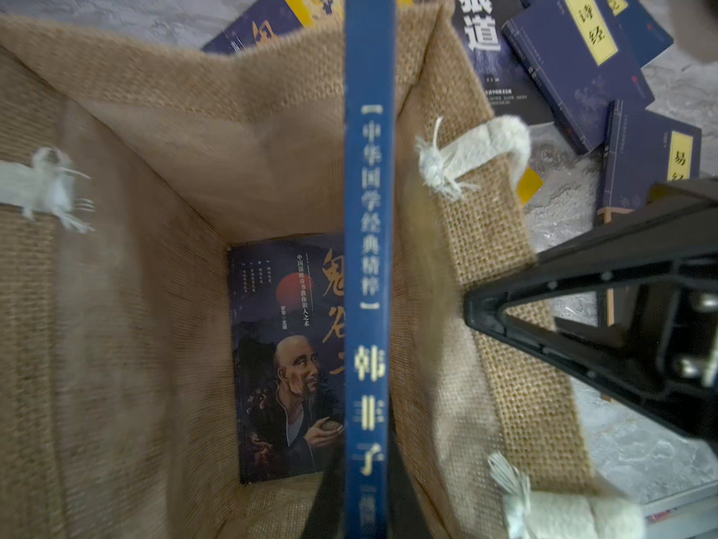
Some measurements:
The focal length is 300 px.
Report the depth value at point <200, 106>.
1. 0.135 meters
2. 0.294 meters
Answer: 1
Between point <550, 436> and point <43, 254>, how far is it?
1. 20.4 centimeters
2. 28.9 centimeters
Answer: 1
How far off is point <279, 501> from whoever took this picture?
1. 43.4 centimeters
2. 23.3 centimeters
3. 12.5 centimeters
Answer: 2
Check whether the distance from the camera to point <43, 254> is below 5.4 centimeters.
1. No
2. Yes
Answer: 1
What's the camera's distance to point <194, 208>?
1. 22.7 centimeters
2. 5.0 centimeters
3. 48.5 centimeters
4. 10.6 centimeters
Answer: 1
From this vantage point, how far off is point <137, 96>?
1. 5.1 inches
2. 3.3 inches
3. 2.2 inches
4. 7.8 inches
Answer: 1
